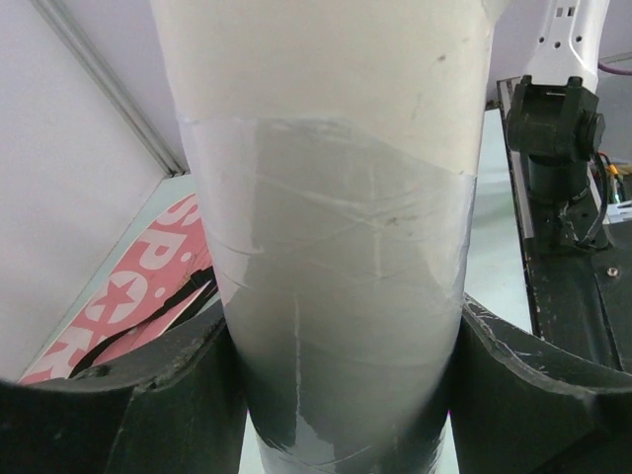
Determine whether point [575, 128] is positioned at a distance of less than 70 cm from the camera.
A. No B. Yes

B

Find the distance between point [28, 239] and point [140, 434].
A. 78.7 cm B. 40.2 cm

A

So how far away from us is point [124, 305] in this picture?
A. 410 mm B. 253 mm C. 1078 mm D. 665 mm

D

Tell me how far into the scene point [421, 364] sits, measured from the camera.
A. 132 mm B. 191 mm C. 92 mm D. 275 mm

C

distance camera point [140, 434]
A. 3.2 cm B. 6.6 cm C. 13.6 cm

B

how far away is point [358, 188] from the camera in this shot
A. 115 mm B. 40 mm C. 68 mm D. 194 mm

C

